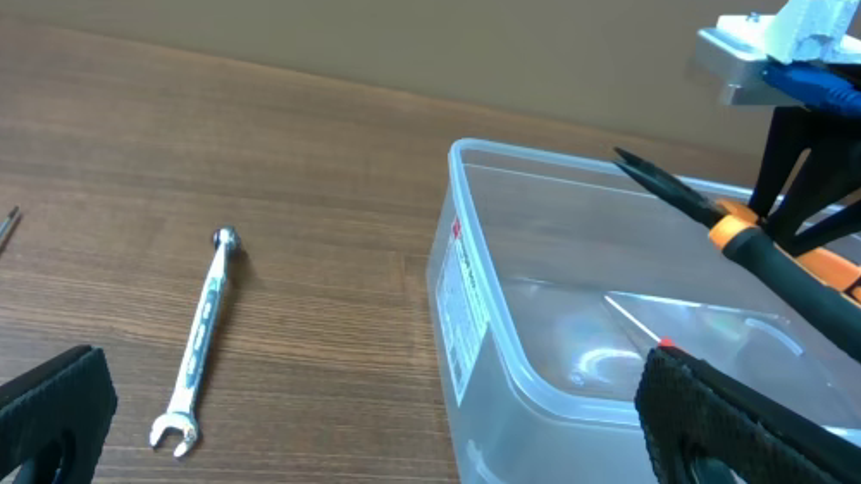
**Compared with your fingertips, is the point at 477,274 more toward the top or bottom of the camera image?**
The point at 477,274 is nearer the top of the camera image than the fingertips.

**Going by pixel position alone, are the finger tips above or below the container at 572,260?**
The finger tips appear below the container at 572,260 in the image.

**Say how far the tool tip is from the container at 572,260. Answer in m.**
The fingertips are 0.313 m from the container at 572,260.

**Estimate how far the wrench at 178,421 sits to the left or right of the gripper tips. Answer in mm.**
It comes to 89 mm left.

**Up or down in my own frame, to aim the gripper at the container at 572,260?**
For pointing at the container at 572,260, the required vertical shift in the end effector's frame is down.

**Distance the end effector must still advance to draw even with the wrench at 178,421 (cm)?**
About 10.2 cm.

